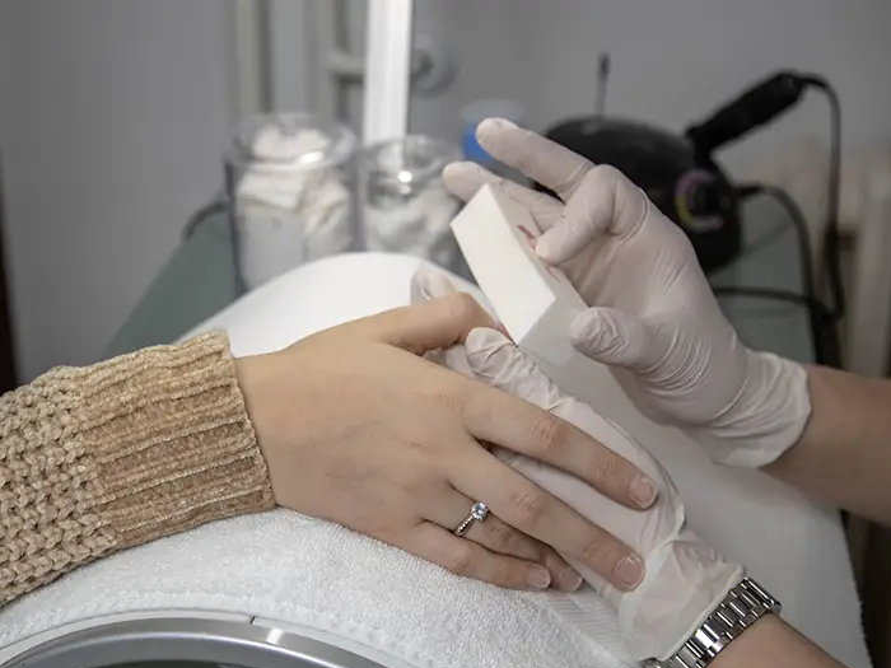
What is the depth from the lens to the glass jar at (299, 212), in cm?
109.1
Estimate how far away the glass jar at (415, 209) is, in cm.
109.4
